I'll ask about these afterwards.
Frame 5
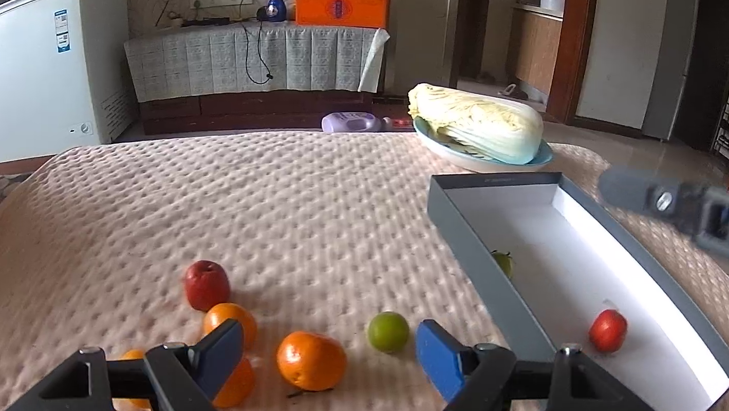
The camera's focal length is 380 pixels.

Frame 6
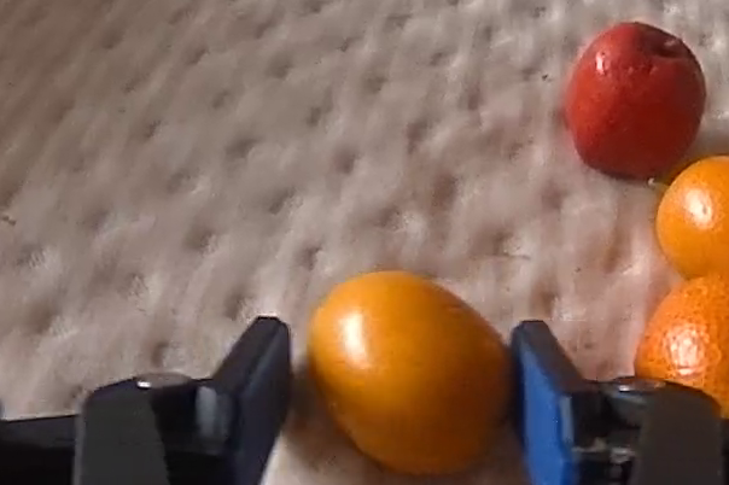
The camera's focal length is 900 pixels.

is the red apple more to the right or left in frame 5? left
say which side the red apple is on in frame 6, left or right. right
